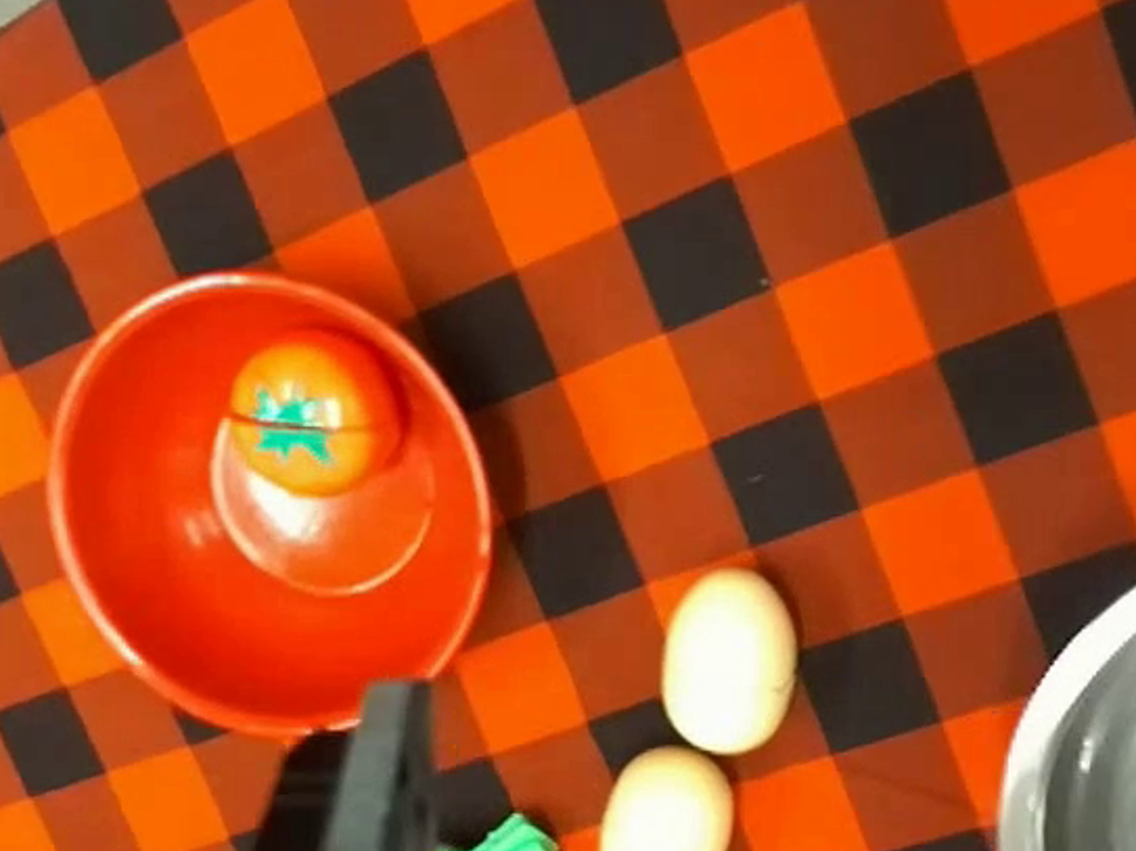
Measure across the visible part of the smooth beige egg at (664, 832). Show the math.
Actual size ≈ 4.4 cm
Endpoints: (605, 817), (727, 848)
Size in the image = √((727 - 605)² + (848 - 817)²) = 126 px
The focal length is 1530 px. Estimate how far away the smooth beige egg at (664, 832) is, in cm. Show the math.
Distance = focal length × actual size / size in the image = 1530 × 4.4 / 126 = 53.4 cm
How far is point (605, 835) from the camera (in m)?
0.554
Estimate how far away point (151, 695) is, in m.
0.617
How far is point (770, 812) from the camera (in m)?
0.561
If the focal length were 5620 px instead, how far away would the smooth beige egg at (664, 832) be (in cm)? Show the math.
Distance = focal length × actual size / size in the image = 5620 × 4.4 / 126 = 196.3 cm
